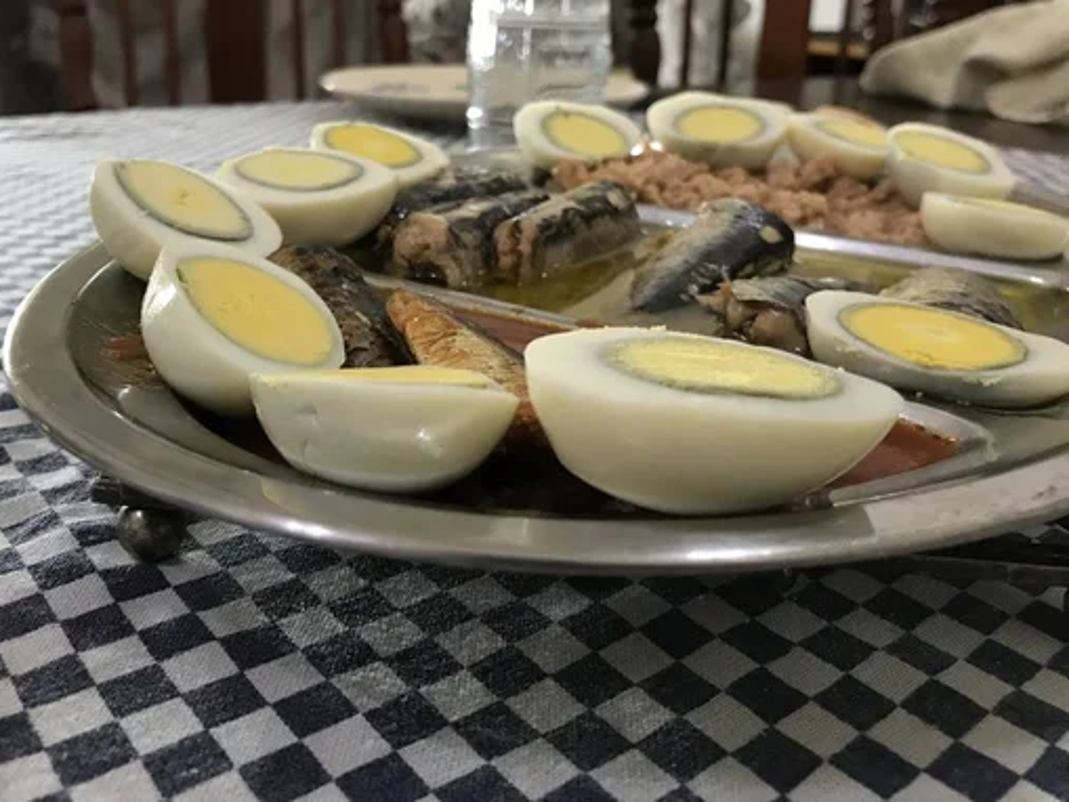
1. What's the camera depth reading for the sardine fillet @ <456, 240>? Use cm.
46.5 centimeters.
2. How far into the scene is the grilled fish piece @ <715, 255>, counting from the camera? Use cm.
46.3 centimeters.
